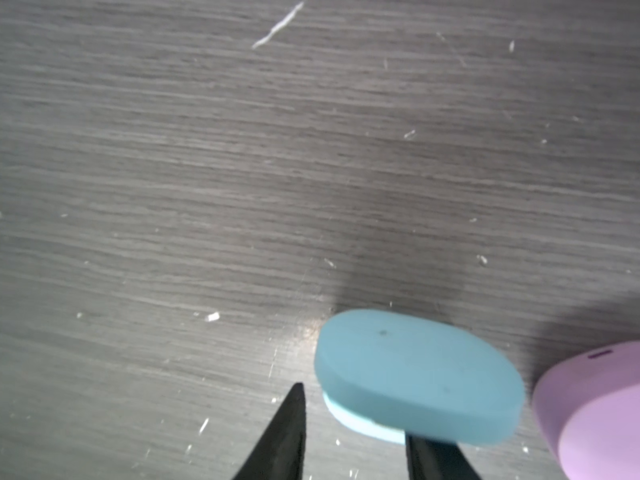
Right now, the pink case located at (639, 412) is 3in from the gripper tips.
